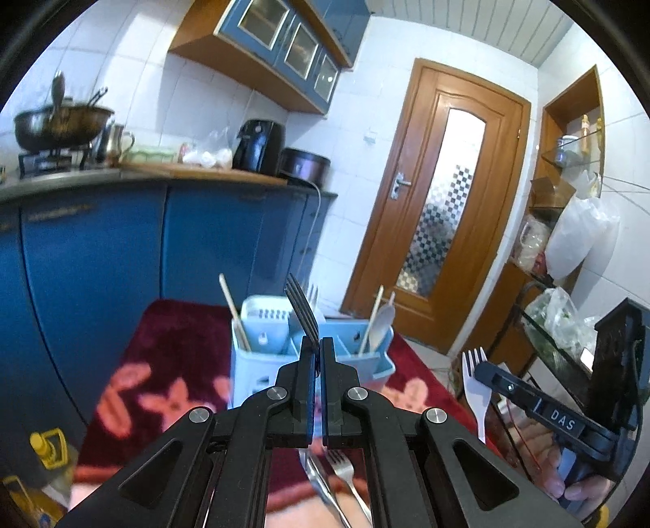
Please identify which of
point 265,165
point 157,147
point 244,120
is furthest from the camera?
point 244,120

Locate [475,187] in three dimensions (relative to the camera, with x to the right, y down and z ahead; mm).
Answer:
(971, -570, 1273)

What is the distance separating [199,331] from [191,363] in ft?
0.272

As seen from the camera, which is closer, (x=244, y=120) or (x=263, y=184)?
(x=263, y=184)

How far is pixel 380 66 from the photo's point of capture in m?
1.229

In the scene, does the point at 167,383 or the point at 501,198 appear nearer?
the point at 167,383

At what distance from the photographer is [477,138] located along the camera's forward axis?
3.869 ft

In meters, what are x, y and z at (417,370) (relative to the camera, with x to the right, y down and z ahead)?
(0.197, 0.186, 0.459)

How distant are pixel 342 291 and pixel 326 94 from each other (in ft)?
4.497

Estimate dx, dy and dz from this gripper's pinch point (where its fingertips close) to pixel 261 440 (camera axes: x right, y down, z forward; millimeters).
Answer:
(-16, 10, -73)

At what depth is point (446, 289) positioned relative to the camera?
1.513 meters

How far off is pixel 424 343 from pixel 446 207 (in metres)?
0.950

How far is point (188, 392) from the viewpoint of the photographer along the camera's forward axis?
0.277 meters

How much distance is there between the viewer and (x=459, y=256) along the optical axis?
1430mm

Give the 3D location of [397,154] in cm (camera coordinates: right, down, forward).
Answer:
(48.6, -78.1, 139.0)

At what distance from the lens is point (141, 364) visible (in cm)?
28.3

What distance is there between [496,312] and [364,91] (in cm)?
162.5

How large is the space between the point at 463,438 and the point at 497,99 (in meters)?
1.927

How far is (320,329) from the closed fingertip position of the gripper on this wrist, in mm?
159

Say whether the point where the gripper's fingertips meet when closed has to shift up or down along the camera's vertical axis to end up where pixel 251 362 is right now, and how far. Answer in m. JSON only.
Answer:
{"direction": "down", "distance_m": 0.037}

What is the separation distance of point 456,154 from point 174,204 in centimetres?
154.1

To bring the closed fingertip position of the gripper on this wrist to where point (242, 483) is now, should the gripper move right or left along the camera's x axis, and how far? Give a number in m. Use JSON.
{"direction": "left", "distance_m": 0.018}

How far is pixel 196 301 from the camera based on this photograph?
76.8cm

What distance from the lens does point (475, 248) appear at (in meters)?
1.374

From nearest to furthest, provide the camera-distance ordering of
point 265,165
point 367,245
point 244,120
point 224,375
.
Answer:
point 224,375
point 265,165
point 244,120
point 367,245

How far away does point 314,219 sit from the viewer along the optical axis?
1.473m

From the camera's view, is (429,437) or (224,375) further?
(224,375)
